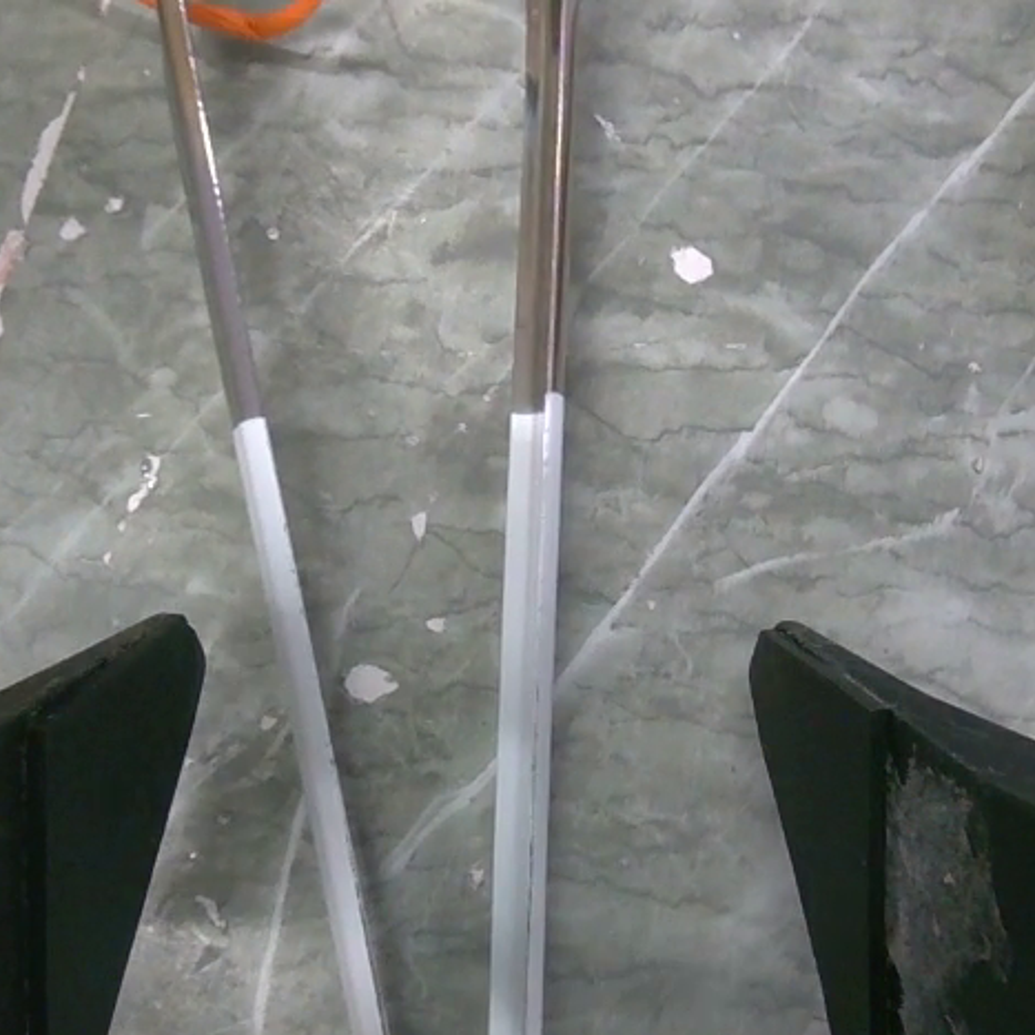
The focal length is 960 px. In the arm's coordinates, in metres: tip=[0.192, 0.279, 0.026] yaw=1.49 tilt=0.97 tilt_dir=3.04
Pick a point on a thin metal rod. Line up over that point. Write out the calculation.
Thin metal rod: at (340, 876)
Spot straight below the gripper: (476, 645)
Gap right in the image: about -0.023 m
Gap up in the image: about -0.039 m
Image right, in the arm's axes = (cos(yaw), sin(yaw)) = (cos(1.49), sin(1.49)) = (0.081, 0.997)
Image up, in the arm's axes = (-sin(yaw), cos(yaw)) = (-0.997, 0.081)
Move = gap right * image right + gap up * image up = -0.023 * (0.081, 0.997) + (-0.039) * (-0.997, 0.081) = (0.037, -0.026) m
New position = tip + move = (0.192, 0.279) + (0.037, -0.026) = (0.229, 0.253) m
Length of the move = sqrt(0.037^2 + (-0.026)^2) = 0.045 m
Lined up before the move (within 0.02 m)? 0.045 >= 0.02, so no
